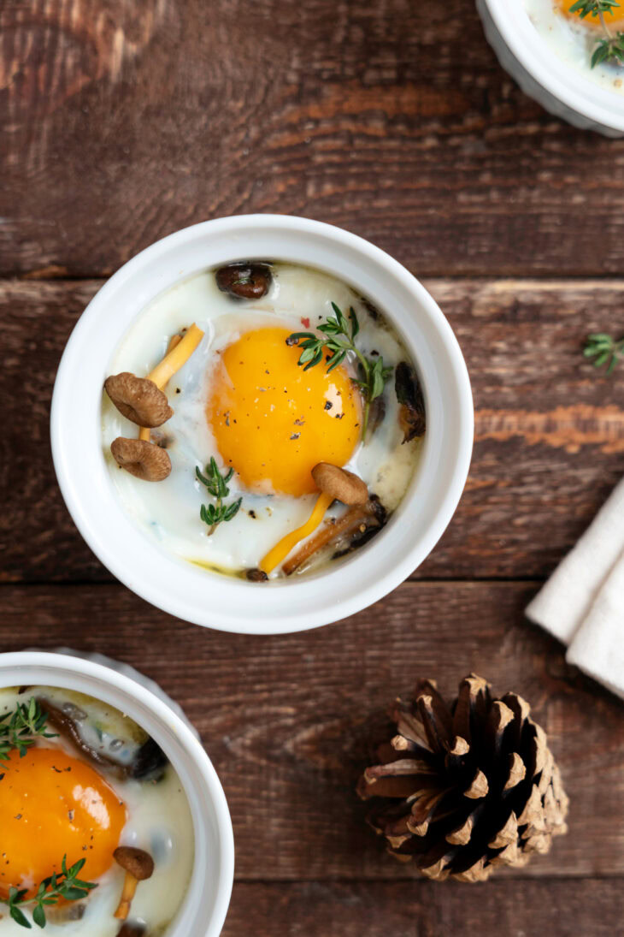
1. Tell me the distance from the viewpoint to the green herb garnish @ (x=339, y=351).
about 28.0 centimeters
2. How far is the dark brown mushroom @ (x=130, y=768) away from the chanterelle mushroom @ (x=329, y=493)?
about 8.2 centimeters
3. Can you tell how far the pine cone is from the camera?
about 30.3 centimeters
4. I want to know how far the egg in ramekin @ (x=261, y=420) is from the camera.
about 28.5 centimeters
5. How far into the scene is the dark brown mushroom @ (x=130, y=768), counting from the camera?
about 29.9 centimeters
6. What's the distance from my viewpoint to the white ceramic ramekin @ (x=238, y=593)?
about 28.7 centimeters
